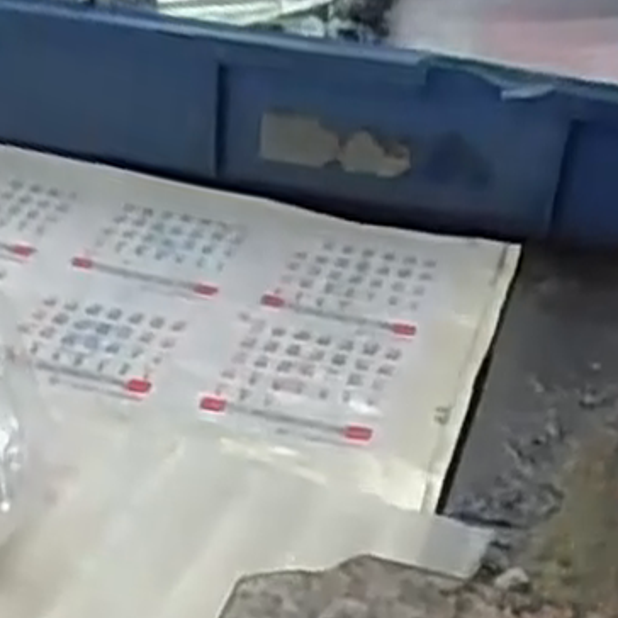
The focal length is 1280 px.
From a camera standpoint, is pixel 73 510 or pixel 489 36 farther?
pixel 489 36

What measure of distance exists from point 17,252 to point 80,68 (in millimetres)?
87

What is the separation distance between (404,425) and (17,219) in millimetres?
214

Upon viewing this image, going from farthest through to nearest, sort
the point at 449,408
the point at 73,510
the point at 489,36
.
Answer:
the point at 489,36 > the point at 449,408 > the point at 73,510

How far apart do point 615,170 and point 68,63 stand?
0.770 feet

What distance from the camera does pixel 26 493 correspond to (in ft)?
1.211

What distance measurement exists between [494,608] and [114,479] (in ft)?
0.458

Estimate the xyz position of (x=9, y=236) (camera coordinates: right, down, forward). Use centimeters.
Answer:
(-12.7, -3.0, 54.9)

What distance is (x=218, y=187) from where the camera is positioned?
0.586 m

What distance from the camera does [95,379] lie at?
0.466 m

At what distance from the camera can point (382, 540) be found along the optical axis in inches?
15.49

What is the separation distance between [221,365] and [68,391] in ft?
0.187

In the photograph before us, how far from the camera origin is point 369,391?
0.464 m

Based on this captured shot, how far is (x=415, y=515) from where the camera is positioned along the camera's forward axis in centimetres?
39.8

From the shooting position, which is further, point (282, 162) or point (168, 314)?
point (282, 162)

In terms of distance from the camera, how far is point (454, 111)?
0.534 m

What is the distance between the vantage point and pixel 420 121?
545 millimetres

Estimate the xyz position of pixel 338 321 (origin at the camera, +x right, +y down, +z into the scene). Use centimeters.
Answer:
(1.2, 0.5, 50.4)

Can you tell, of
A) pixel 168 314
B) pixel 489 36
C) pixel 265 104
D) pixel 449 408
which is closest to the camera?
pixel 449 408

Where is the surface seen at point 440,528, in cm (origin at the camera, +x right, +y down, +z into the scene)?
(4.1, 6.8, 39.4)

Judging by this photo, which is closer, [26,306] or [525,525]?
[525,525]

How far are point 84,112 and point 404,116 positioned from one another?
0.473 ft

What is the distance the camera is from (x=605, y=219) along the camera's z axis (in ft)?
1.782
